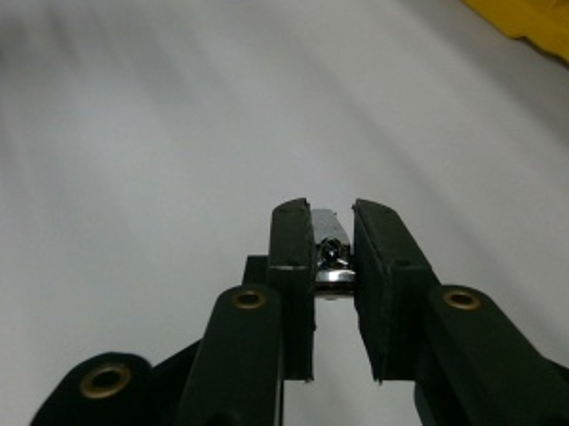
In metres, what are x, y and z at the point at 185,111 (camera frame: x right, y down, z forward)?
(-0.058, -0.060, 0.243)

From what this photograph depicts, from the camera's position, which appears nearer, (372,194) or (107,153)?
(372,194)

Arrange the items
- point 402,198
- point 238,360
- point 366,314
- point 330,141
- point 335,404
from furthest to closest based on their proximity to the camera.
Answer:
point 330,141 → point 402,198 → point 335,404 → point 366,314 → point 238,360

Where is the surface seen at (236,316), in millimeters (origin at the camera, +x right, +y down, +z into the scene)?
(-7, 16, 66)

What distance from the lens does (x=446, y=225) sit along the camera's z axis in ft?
0.64

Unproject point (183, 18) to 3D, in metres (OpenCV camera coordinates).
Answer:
(-0.069, -0.135, 0.285)

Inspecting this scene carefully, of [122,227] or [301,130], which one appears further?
[301,130]

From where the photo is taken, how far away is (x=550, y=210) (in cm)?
19.6

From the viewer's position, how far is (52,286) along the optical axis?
0.639 ft

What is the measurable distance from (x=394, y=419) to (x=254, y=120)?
164mm

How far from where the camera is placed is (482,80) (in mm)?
239

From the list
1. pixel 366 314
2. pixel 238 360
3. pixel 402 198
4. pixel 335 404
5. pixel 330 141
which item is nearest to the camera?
pixel 238 360

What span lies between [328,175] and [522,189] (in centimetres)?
9.7

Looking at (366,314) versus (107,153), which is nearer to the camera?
(366,314)

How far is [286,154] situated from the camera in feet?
0.73

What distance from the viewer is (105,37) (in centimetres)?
28.0

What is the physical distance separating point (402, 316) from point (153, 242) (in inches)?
6.05

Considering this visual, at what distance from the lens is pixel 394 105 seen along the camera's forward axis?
0.769 feet

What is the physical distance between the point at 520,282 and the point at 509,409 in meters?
0.15

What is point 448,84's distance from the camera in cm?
23.9

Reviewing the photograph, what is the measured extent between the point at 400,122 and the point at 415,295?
17.2cm

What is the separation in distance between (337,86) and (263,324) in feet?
0.67

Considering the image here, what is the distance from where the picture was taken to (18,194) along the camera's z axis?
0.727 ft
